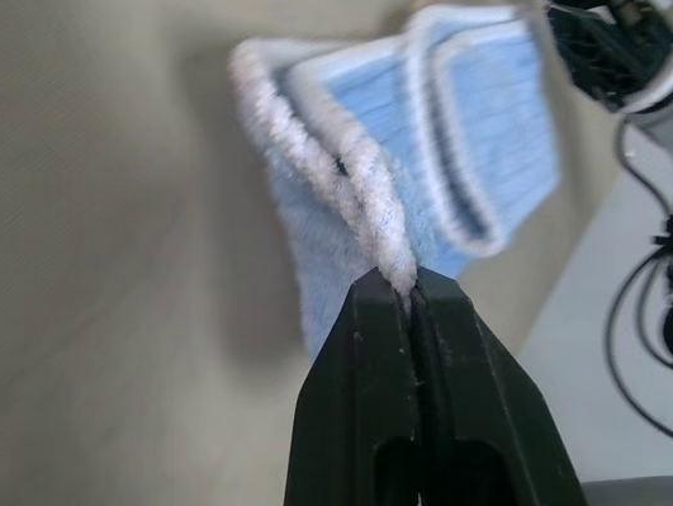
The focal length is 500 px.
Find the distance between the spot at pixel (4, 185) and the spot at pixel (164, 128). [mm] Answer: Close to 42mm.
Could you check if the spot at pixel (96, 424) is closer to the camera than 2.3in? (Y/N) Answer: N
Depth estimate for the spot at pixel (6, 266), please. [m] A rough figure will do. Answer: Close to 0.11m.
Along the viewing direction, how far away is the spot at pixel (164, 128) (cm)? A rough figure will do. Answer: Somewhere near 14cm.
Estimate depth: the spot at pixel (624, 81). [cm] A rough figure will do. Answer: Maybe 31cm.
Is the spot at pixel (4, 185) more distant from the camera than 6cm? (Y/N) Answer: Y
